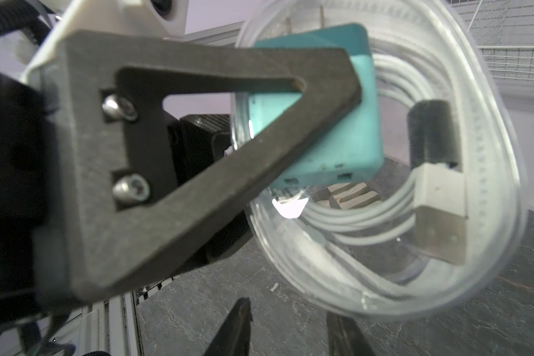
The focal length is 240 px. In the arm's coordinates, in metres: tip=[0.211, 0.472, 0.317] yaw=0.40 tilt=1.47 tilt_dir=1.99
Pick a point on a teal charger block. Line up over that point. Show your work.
Teal charger block: at (341, 138)
Spot straight below the gripper: (287, 313)
Offset right in the picture ≈ 0.029 m
Offset up in the picture ≈ 0.017 m
Picture right, in the arm's axes = (cos(yaw), sin(yaw)) = (cos(0.40), sin(0.40)) = (0.921, 0.389)
Picture up, in the arm's axes = (-sin(yaw), cos(yaw)) = (-0.389, 0.921)
Move = offset right × picture right + offset up × picture up = 0.029 × (0.921, 0.389) + 0.017 × (-0.389, 0.921) = (0.020, 0.027) m
Target = tip + move = (0.211, 0.472) + (0.020, 0.027) = (0.231, 0.499) m
Length of the move = √(0.020² + 0.027²) = 0.034 m
Lined up to begin with (within 0.02 m)? 0.034 ≥ 0.02, so no
